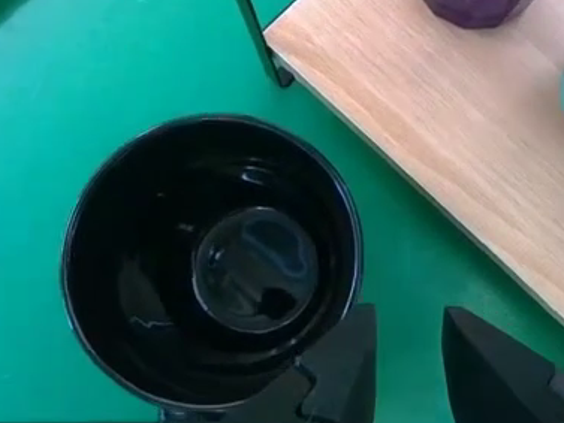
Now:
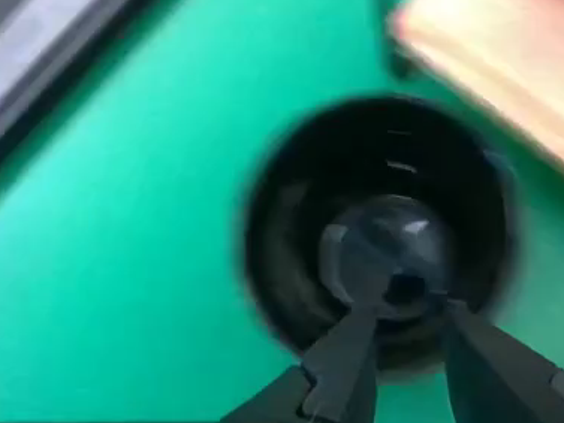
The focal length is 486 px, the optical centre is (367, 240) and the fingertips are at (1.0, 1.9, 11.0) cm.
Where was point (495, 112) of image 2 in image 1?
[368, 137]
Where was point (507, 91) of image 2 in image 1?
[382, 117]
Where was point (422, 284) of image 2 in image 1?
[291, 299]
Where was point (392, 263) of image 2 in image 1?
[264, 277]
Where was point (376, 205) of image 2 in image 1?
[247, 216]
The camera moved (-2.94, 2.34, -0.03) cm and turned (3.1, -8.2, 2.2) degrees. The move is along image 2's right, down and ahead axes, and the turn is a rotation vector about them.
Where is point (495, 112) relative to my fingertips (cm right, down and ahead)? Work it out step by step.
In image 1: (368, 137)
Lens distortion: small
Without the rotation = (368, 137) rotated by (-3.1, 8.2, -2.2) degrees = (434, 162)
Disparity in x = 434 - 495 = -61 px
Pixels from centre = 434 - 367 = 67 px
Depth = (focal length * move right - pixels from centre * move ahead) / disparity = (486 * (-2.94) - 67 * (-0.03)) / (-61) = (-1428.84 - (-2.01)) / (-61) = -1426.83 / (-61) = 23.4 cm
Right of the camera = (x - centre x) * depth / focal length = (495 - 367) * 23.4 / 486 = 6.2 cm
Down from the camera = (y - centre y) * depth / focal length = (112 - 240) * 23.4 / 486 = -6.2 cm
Offset = (right, down, depth) - fingertips = (6.2, -6.2, 23.4) - (1.0, 1.9, 11.0) = (5.2, -8.1, 12.4) cm
Would the fingertips close on that exact spot? no
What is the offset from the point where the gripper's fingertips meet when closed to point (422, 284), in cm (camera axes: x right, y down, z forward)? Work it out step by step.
In image 1: (291, 299)
Lens distortion: small
Without the rotation = (291, 299) rotated by (-3.1, 8.2, -2.2) degrees = (364, 327)
Disparity in x = 364 - 422 = -58 px
Pixels from centre = 364 - 367 = -3 px
Depth = (focal length * move right - pixels from centre * move ahead) / disparity = (486 * (-2.94) - (-3) * (-0.03)) / (-58) = (-1428.84 - 0.09) / (-58) = -1428.93 / (-58) = 24.6 cm
Right of the camera = (x - centre x) * depth / focal length = (422 - 367) * 24.6 / 486 = 2.8 cm
Down from the camera = (y - centre y) * depth / focal length = (284 - 240) * 24.6 / 486 = 2.2 cm
Offset = (right, down, depth) - fingertips = (2.8, 2.2, 24.6) - (1.0, 1.9, 11.0) = (1.8, 0.3, 13.6) cm
Would the fingertips close on that exact spot? no
